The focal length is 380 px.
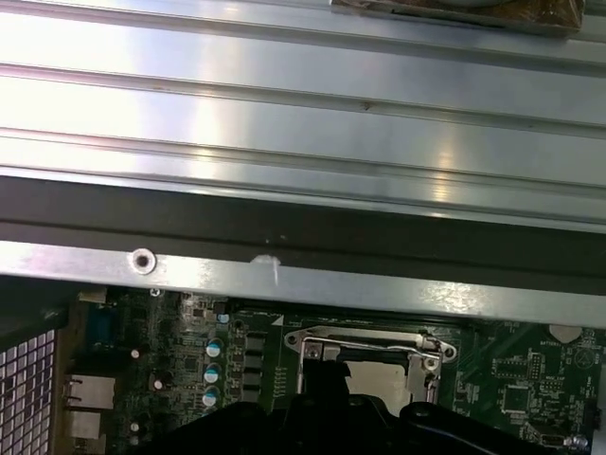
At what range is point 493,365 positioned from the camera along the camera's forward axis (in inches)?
8.97

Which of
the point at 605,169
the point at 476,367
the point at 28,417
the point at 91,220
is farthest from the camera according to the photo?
the point at 605,169

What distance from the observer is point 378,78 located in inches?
9.63

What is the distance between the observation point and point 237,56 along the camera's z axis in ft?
0.79

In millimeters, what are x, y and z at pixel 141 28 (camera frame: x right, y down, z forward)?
(-103, -129, 236)

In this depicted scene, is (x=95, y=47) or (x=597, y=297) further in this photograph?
(x=95, y=47)

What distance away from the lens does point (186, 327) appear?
22.3cm

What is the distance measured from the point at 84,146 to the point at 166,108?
5.6 cm

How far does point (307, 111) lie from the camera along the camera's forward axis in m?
0.24

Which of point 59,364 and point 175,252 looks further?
point 59,364

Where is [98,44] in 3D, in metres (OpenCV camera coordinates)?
(-0.130, -0.119, 0.235)

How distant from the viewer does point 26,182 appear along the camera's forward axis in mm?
69

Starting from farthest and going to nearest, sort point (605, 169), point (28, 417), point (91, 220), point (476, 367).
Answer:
point (605, 169) > point (476, 367) > point (28, 417) > point (91, 220)

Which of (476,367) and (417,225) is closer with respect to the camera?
(417,225)

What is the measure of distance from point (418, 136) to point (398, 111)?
0.02m

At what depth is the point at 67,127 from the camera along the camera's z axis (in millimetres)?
234

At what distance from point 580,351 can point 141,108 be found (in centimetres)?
31.5

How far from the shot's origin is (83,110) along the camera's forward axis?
235 millimetres

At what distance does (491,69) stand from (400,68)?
0.06m

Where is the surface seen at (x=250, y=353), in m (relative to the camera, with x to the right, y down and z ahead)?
(-0.031, 0.071, 0.221)

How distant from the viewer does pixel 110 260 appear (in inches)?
2.77

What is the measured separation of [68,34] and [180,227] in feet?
0.79
